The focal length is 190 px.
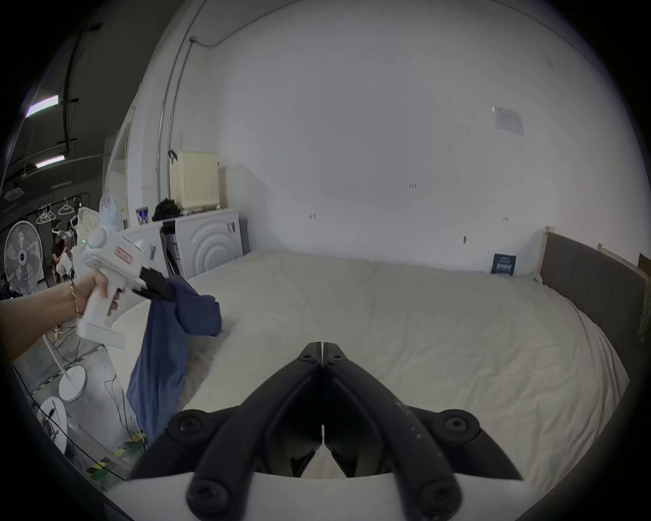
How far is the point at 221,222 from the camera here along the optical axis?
4.028ft

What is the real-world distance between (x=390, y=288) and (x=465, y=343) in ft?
1.282

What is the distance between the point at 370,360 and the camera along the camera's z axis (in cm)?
40.9

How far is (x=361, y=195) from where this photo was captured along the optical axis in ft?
3.663

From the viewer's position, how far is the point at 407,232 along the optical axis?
1069 mm

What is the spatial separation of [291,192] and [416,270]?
96.8 cm

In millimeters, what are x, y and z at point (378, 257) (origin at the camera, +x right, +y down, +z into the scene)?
(329, -25, 1182)

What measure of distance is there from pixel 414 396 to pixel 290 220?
50.47 inches

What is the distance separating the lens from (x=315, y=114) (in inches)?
41.41

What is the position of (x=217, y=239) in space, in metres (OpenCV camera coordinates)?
(-0.761, -0.149, 1.207)

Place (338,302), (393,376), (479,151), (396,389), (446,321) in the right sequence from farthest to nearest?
1. (479,151)
2. (338,302)
3. (446,321)
4. (393,376)
5. (396,389)

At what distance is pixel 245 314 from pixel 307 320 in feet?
0.697

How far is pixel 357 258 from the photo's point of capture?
1.237 metres

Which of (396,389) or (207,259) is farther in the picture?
(207,259)

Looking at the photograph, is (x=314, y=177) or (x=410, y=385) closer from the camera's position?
(x=410, y=385)

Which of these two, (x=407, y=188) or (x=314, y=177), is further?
(x=314, y=177)

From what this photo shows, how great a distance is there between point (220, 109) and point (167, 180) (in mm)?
887

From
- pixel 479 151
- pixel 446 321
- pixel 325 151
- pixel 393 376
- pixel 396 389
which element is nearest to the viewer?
pixel 396 389

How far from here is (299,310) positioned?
622 mm

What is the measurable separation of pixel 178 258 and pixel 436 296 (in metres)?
1.374

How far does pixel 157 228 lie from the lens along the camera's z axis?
792mm

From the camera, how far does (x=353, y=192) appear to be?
1131 mm

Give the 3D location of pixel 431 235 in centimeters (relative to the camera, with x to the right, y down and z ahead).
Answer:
(61.7, -15.1, 101.7)
